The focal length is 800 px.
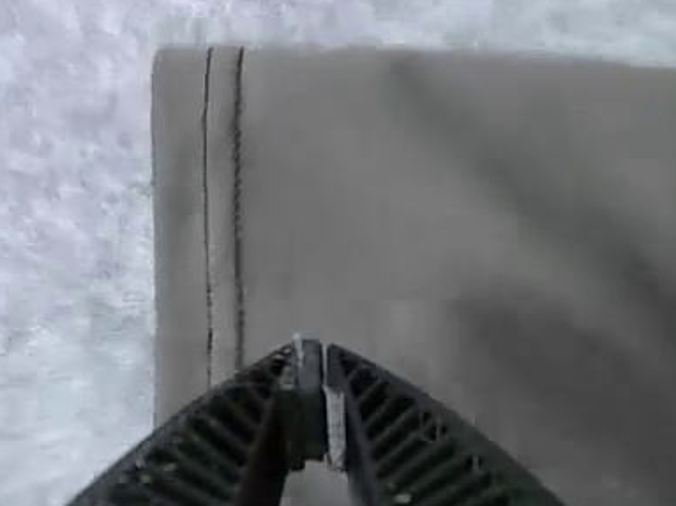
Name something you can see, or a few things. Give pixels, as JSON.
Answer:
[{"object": "hem", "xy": [221, 210]}]

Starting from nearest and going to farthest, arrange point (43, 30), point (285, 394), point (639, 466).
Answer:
point (285, 394) < point (639, 466) < point (43, 30)

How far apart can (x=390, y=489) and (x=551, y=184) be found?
8.4cm

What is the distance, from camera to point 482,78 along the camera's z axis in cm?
16.7

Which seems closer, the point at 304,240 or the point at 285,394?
the point at 285,394

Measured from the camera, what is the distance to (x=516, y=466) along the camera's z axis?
97 mm

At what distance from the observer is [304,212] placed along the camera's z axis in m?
0.164

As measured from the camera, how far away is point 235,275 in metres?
0.165

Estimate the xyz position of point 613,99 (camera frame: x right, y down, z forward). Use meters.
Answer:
(0.057, -0.032, 0.166)

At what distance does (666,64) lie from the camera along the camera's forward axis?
0.173 metres

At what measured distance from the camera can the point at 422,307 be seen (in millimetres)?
158

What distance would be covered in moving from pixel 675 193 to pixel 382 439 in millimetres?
92

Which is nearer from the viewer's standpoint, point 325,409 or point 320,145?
point 325,409

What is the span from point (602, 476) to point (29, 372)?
0.123 metres

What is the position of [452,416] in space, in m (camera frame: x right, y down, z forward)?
(0.015, 0.022, 0.107)

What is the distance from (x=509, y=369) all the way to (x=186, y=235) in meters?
0.073

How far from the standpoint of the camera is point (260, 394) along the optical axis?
0.384ft

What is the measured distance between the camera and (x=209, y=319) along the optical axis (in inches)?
6.58
